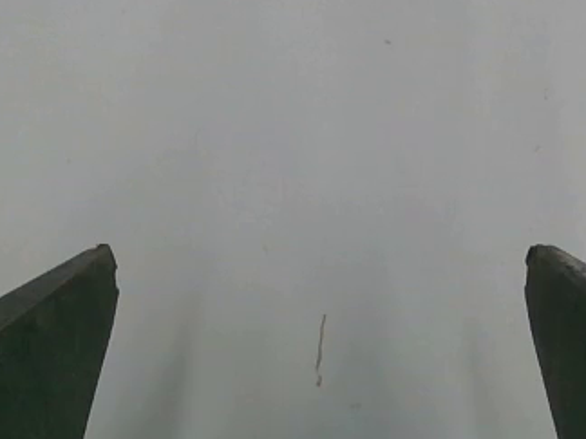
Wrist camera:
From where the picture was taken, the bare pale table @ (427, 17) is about 0.320 m away.
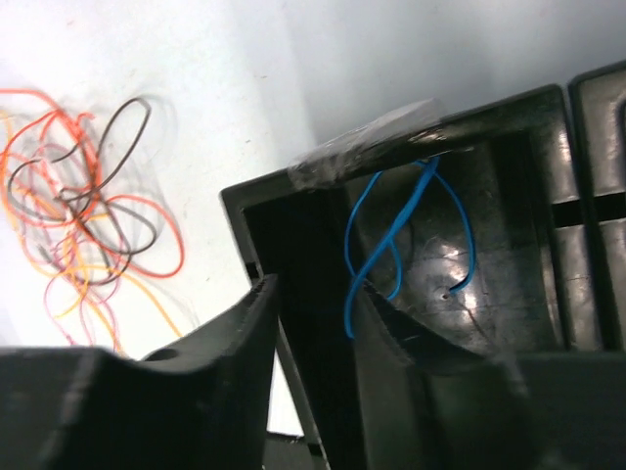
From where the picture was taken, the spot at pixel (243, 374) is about 0.082 m away.
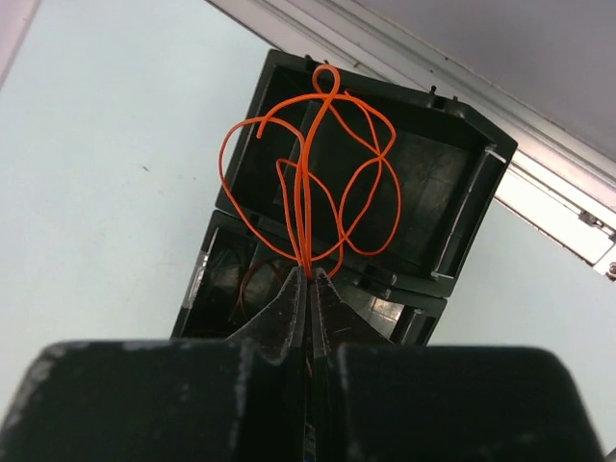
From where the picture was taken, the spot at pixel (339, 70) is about 0.246 m away.
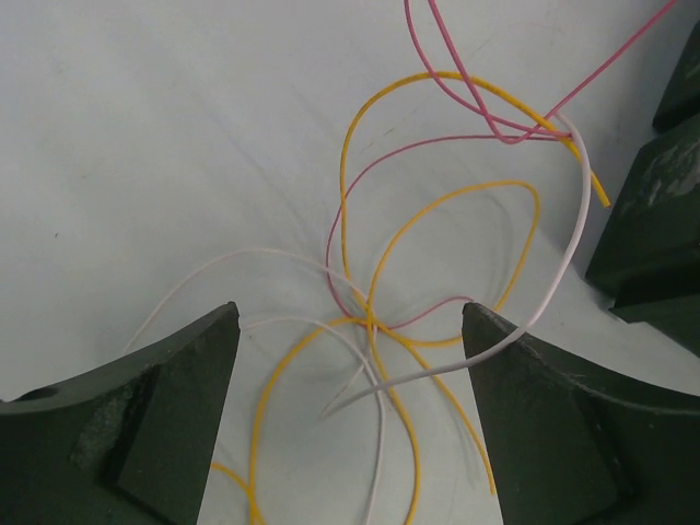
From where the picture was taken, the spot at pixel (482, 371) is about 0.130 m away.
